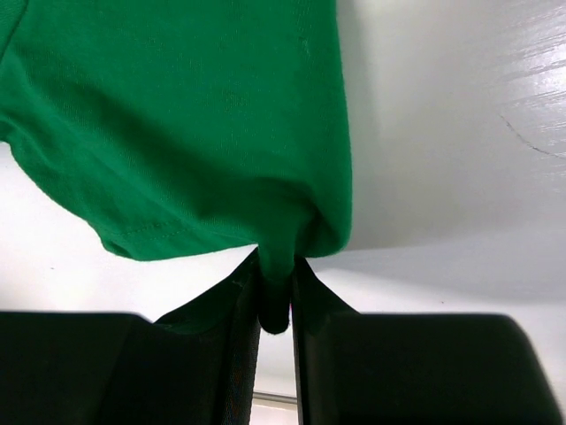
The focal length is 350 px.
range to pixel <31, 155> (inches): 6.0
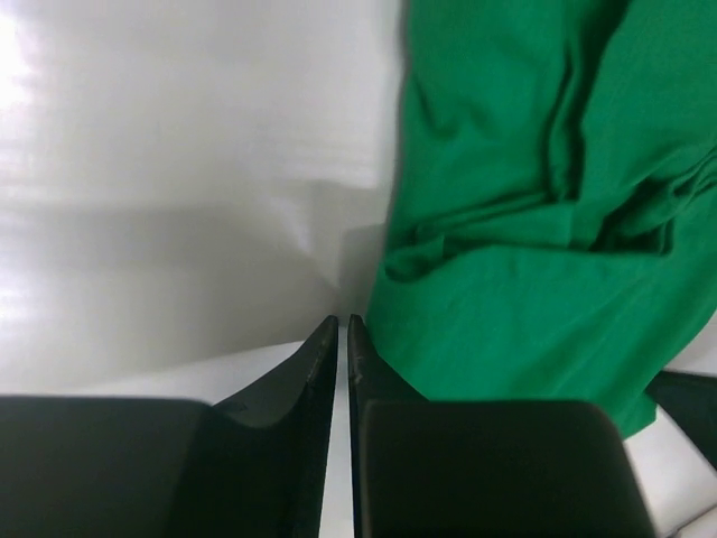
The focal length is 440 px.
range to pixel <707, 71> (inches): 5.8
